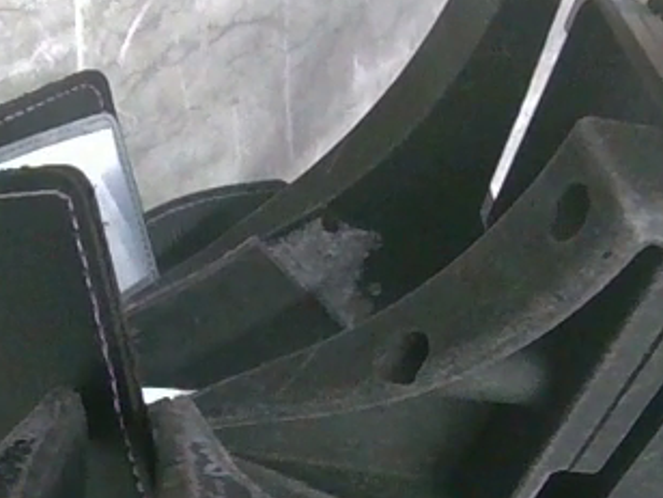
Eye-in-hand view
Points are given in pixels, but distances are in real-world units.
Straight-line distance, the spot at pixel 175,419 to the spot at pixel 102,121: 4 inches.
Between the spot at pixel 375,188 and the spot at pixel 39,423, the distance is 3 inches.
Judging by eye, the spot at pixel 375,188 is 7 inches from the camera.
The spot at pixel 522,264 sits 5 inches from the camera.
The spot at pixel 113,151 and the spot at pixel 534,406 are 4 inches apart.
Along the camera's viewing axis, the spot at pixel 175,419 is 5 inches out.
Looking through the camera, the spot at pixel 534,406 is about 6 inches away.
